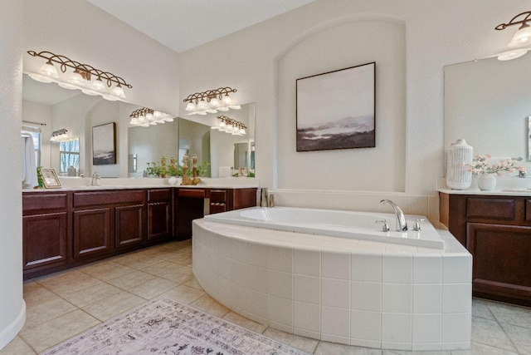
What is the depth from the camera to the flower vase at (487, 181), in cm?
194.3
